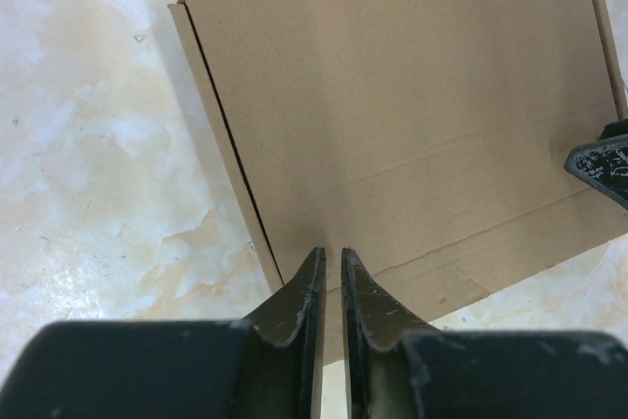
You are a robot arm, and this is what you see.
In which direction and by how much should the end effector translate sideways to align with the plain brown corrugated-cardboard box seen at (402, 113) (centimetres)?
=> Around 3.0 cm right.
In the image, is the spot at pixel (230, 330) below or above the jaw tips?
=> In the image, the spot at pixel (230, 330) is below the jaw tips.
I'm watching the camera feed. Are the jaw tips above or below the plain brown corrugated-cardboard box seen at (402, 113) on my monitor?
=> The jaw tips appear below the plain brown corrugated-cardboard box seen at (402, 113) in the picture.
